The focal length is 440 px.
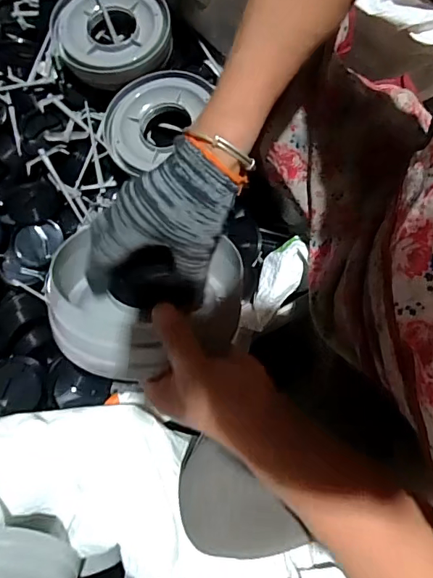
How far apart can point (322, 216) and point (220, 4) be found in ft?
1.06

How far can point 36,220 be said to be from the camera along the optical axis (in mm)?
613

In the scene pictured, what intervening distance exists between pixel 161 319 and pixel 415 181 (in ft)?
0.67

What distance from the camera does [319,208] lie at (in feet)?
1.66

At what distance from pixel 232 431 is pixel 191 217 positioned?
149 mm

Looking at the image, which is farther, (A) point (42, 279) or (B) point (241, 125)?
(A) point (42, 279)

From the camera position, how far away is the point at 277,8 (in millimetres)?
265

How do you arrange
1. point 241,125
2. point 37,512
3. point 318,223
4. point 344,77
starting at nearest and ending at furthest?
1. point 241,125
2. point 344,77
3. point 318,223
4. point 37,512

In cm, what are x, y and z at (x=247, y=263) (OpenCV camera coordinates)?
(4.9, -4.6, 63.9)

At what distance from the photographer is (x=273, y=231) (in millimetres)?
652

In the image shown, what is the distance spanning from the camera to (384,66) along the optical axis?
1.842 ft

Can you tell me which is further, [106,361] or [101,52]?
[101,52]

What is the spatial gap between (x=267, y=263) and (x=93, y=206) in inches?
10.31

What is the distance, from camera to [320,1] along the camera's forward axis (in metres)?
0.27

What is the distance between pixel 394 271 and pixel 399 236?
2.6 cm

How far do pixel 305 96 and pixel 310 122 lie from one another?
0.090ft

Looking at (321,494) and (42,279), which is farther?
(42,279)

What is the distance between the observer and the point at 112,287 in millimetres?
375

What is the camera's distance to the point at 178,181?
1.032ft

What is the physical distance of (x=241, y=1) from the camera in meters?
0.52

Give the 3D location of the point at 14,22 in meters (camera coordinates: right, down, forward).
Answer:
(-0.335, -0.451, 0.687)

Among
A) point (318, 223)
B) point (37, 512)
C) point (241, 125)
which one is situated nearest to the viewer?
point (241, 125)

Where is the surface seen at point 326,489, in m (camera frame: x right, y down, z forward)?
(0.077, 0.127, 0.321)
